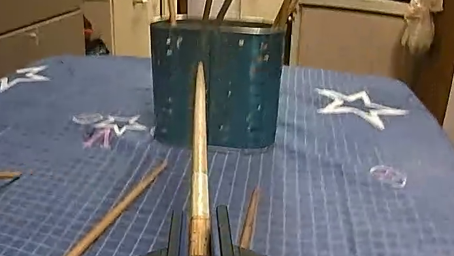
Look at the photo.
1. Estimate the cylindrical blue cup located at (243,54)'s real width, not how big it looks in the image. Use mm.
147 mm
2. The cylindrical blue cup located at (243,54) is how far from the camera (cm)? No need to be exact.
42 cm
